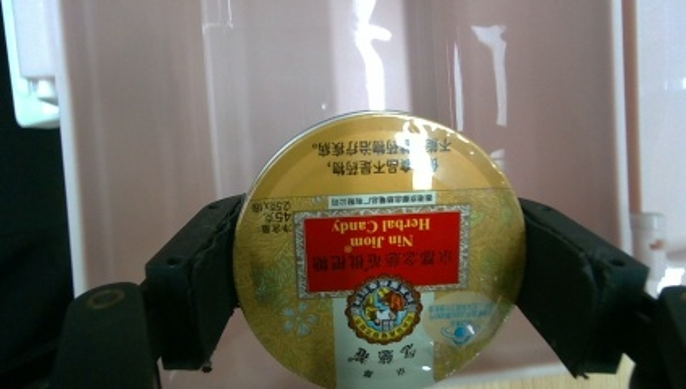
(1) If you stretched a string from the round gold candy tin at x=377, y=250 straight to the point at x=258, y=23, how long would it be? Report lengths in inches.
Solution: 8 inches
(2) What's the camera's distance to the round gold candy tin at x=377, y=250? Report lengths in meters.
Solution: Depth: 0.07 meters.
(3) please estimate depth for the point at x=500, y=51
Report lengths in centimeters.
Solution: 22 centimeters or so.
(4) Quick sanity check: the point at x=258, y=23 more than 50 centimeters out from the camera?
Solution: no
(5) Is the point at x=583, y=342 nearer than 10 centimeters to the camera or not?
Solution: yes
